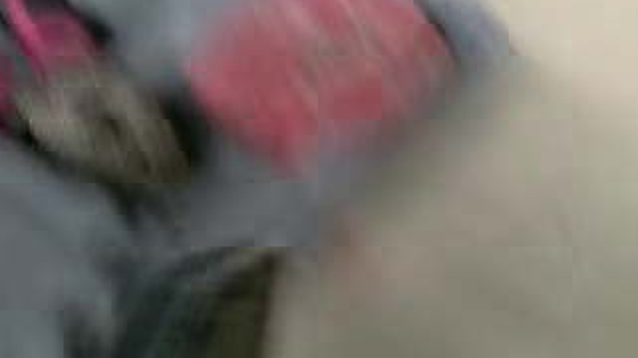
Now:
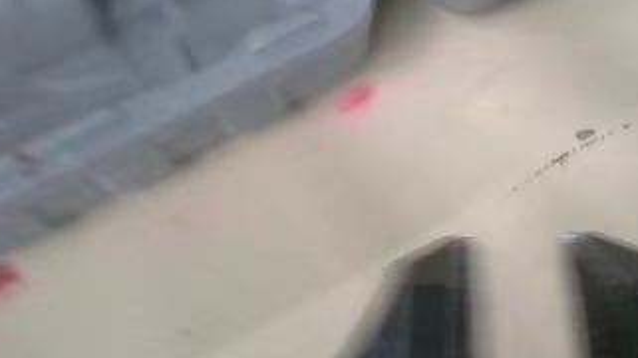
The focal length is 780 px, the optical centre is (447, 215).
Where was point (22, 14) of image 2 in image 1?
out of view
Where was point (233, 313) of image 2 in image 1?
out of view
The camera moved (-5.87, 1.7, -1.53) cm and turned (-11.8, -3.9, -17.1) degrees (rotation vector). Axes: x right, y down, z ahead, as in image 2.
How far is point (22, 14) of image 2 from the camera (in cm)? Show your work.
In image 1: out of view, so can't triangulate
Depth ≈ 16.8 cm
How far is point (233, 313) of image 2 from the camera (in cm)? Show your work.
In image 1: out of view, so can't triangulate
Depth ≈ 14.7 cm
